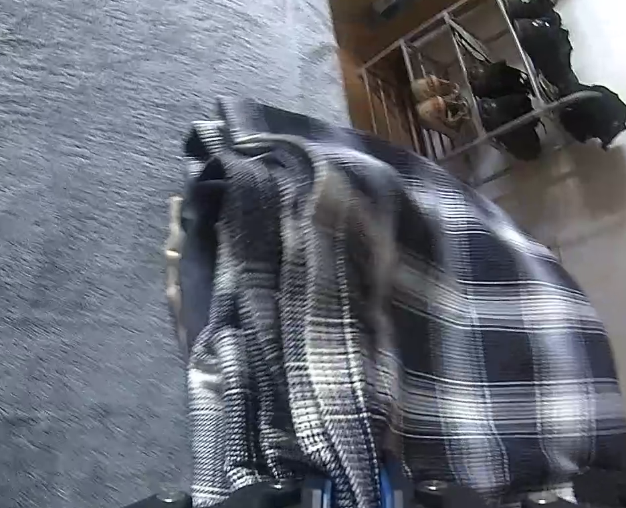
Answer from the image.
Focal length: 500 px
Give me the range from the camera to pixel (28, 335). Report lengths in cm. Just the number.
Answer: 20.5
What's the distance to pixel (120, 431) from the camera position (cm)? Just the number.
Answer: 21.6
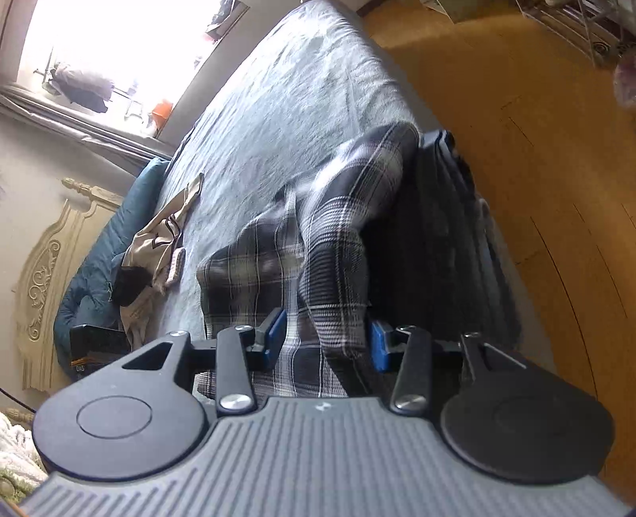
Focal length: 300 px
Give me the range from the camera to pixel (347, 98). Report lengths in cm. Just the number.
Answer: 48.0
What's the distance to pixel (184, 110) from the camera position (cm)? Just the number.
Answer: 204.0
